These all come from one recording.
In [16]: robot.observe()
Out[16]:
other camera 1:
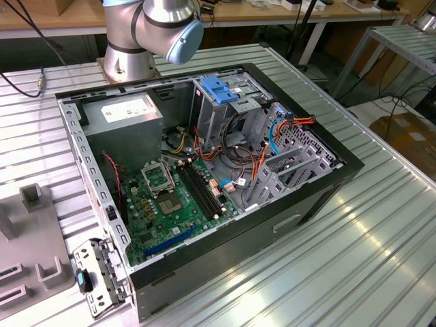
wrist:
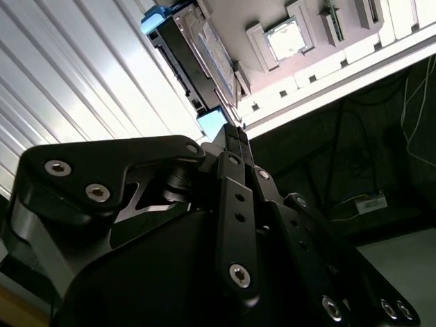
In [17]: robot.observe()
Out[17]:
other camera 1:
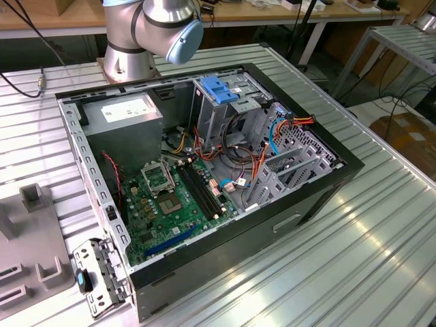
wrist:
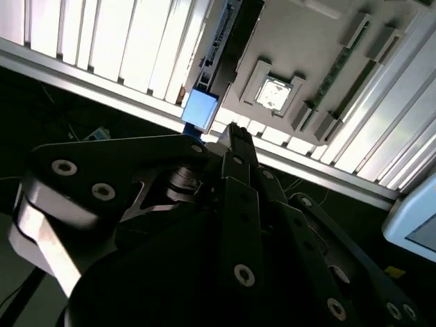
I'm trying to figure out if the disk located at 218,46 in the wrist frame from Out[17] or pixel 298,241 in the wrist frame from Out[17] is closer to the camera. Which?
pixel 298,241 in the wrist frame from Out[17]
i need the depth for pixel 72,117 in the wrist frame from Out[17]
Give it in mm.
1286 millimetres
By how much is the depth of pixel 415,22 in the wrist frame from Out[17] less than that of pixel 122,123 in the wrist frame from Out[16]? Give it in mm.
85 millimetres
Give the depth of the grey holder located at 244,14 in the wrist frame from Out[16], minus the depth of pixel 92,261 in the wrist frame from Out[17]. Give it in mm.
230 millimetres
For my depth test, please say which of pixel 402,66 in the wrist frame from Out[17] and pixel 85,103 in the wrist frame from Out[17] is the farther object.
pixel 85,103 in the wrist frame from Out[17]
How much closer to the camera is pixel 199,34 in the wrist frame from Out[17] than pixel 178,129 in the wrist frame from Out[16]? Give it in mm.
70 millimetres
